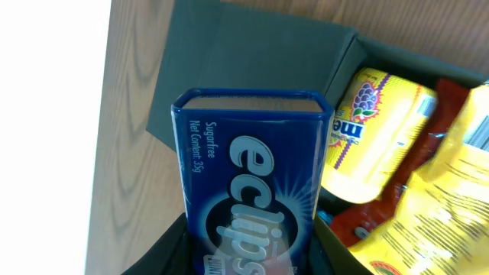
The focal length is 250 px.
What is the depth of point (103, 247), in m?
0.50
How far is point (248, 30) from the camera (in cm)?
22.7
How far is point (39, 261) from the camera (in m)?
0.50
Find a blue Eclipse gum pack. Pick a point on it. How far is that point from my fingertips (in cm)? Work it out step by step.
Where the fingertips would meet: at (243, 225), depth: about 9.5 cm
Blue Eclipse gum pack: at (252, 133), depth: about 5.8 cm
Forward = object depth - fingertip depth = 5.8 - 9.5 = -3.7 cm
Right of the fingertips: about 0.2 cm
Down from the fingertips: about -3.5 cm
Distance = sqrt(forward^2 + right^2 + down^2) = sqrt((-3.7)^2 + 0.2^2 + (-3.5)^2) = 5.1 cm
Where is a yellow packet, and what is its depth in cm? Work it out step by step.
Pixel: (387, 105)
Opposite edges: (339, 196), (401, 78)
Size in the image = sqrt((401 - 339)^2 + (196 - 78)^2) = 133 px
True size: about 9.1 cm
Depth = focal length * true size / size in the image = 250 * 9.1 / 133 = 17.1 cm
